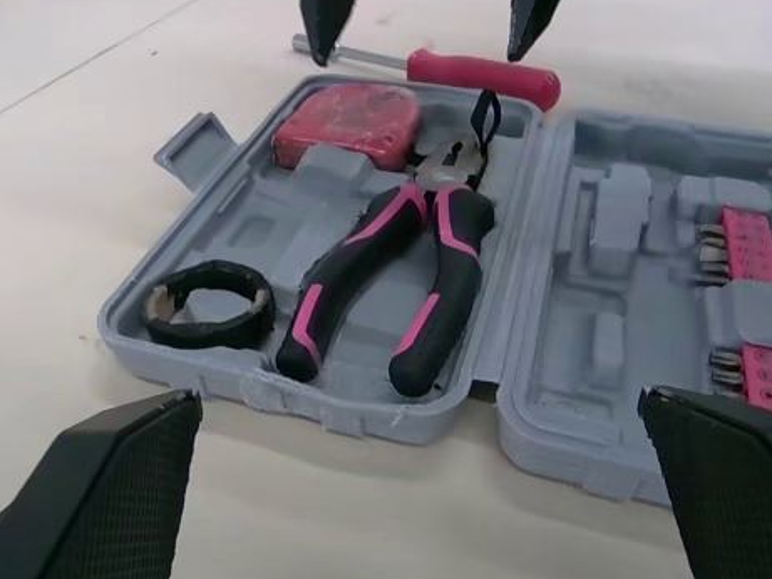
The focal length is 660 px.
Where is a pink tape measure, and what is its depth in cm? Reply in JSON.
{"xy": [345, 124], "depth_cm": 28.8}
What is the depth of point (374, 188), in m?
0.269
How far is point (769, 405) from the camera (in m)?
0.181
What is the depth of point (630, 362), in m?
0.204
